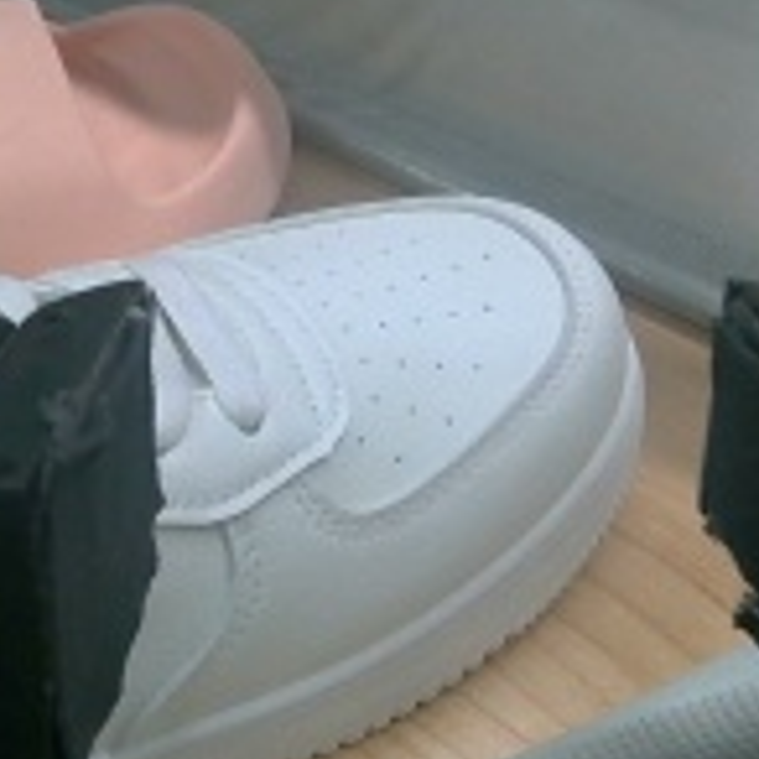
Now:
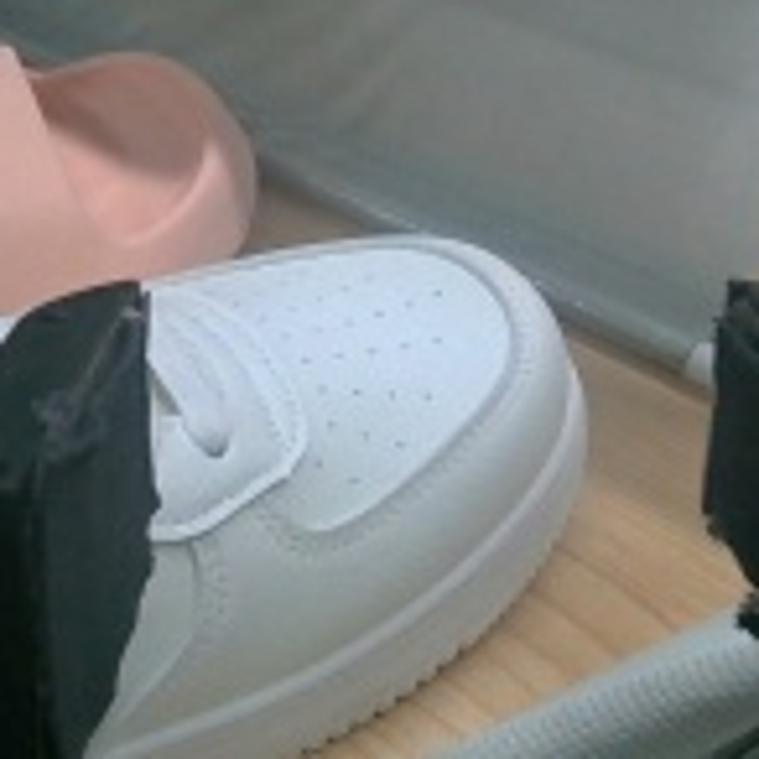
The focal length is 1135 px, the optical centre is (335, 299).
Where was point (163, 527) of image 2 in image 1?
[192, 511]
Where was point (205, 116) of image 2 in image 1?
[236, 72]
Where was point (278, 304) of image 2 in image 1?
[315, 268]
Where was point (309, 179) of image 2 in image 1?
[345, 137]
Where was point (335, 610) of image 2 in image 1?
[377, 598]
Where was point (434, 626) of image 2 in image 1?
[482, 614]
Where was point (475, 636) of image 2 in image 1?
[525, 624]
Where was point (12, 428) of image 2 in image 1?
on the gripper
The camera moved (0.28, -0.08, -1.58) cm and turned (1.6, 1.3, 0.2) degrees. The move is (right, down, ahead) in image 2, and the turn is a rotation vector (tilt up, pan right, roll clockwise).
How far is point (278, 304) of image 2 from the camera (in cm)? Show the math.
Same point in image 1: (315, 268)
Lens distortion: small
With the camera's turn undone = (315, 268) rotated by (-1.6, -1.3, -0.2) degrees = (289, 300)
Shift in x = 289 − 278 = 11 px
Pixels from centre = 289 − 335 = -46 px
Depth = (focal length × move right − pixels from centre × move ahead) ÷ shift = (1135 × 0.28 − (-46) × (-1.58)) ÷ 11 = (317.8 − 72.68) ÷ 11 = 245.12 ÷ 11 = 22.3 cm
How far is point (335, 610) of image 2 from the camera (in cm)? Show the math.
Same point in image 1: (377, 598)
Lens distortion: small
With the camera's turn undone = (377, 598) rotated by (-1.6, -1.3, -0.2) degrees = (353, 632)
Shift in y = 632 − 610 = 22 px
Pixels from centre = 632 − 299 = 333 px
Depth = (focal length × move down − pixels from centre × move ahead) ÷ shift = (1135 × (-0.08) − 333 × (-1.58)) ÷ 22 = (-90.8 − (-526.14)) ÷ 22 = 435.34 ÷ 22 = 19.8 cm
